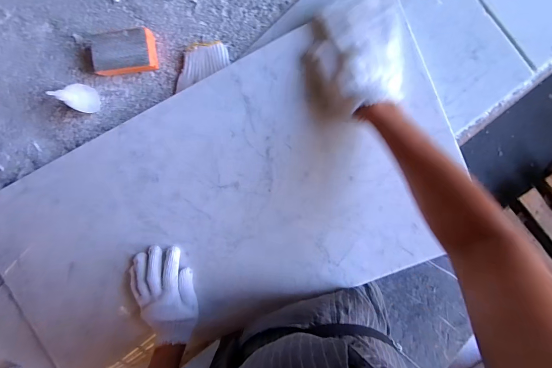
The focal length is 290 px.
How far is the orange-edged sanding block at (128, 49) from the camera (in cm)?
46.7
